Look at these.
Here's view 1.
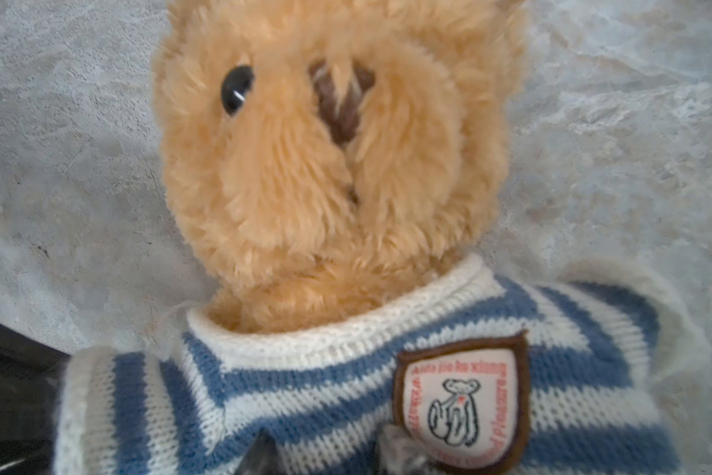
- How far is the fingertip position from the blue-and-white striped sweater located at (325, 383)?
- 2.4 centimetres
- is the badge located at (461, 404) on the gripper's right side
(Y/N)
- Y
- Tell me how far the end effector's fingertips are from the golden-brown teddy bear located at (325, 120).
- 8.3 centimetres
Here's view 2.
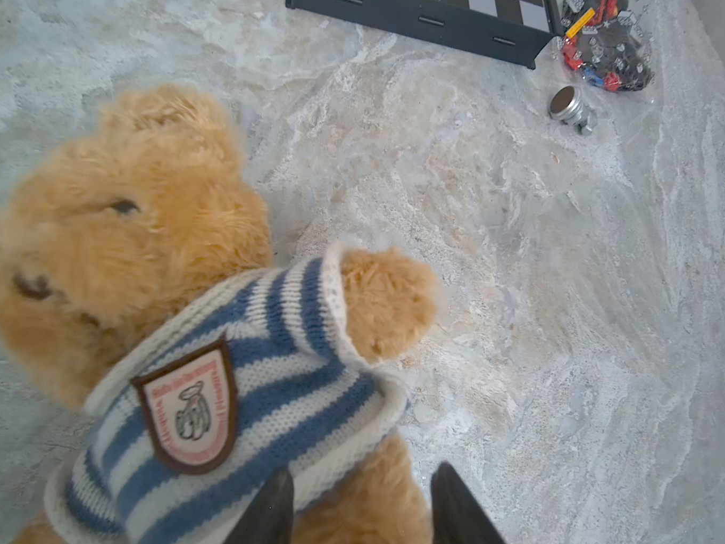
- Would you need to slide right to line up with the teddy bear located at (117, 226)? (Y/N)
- N
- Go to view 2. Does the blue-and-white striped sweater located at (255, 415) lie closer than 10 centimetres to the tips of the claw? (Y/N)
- Y
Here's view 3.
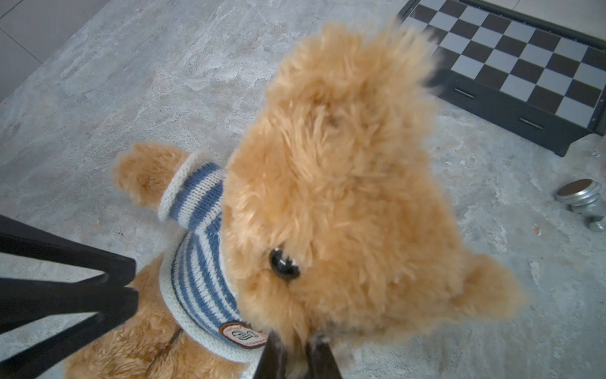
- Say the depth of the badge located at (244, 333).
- 12.9 centimetres
